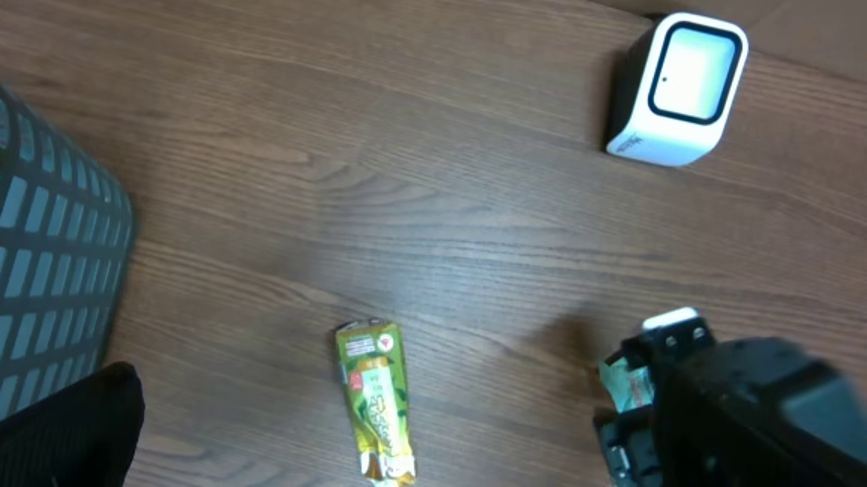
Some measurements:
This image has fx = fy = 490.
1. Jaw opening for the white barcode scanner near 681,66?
10.6 cm
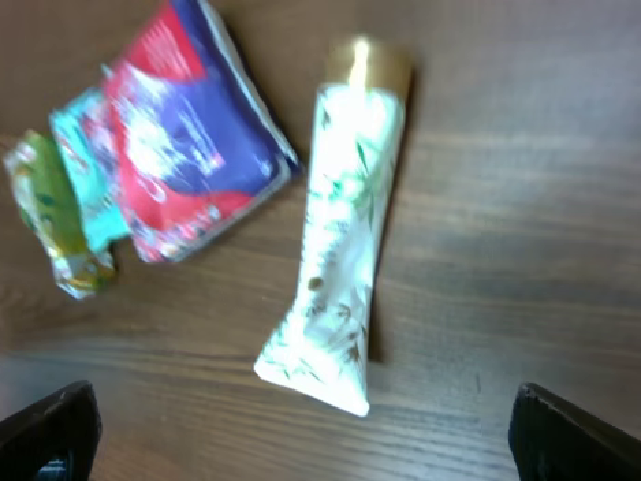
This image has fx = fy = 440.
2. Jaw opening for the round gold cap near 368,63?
2.6 cm
